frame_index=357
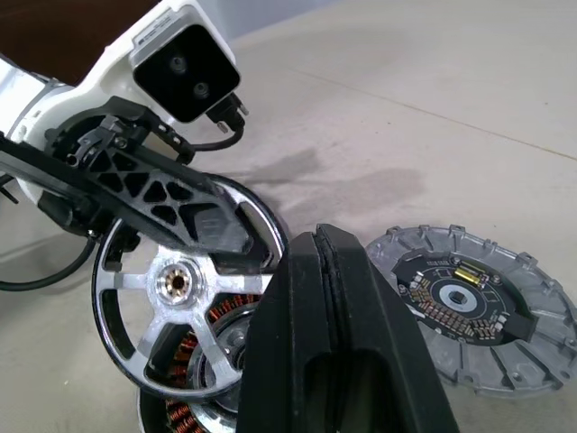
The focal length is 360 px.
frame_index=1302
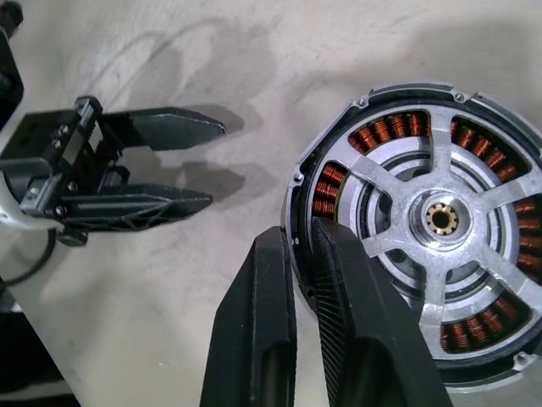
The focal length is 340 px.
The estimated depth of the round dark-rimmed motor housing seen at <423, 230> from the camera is 9.6cm.
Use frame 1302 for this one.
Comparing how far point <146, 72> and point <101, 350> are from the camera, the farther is point <146, 72>.
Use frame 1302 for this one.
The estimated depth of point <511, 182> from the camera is 10.0cm.
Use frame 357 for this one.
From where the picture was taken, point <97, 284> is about 12.1cm away.
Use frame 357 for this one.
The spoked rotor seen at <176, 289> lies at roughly 11.8cm from the camera.
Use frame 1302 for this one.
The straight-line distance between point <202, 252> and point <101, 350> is 10.5cm.
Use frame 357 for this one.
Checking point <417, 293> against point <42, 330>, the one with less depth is point <417, 293>.
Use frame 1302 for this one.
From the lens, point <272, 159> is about 19.8cm away.
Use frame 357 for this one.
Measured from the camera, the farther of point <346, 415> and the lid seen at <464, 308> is the lid seen at <464, 308>.
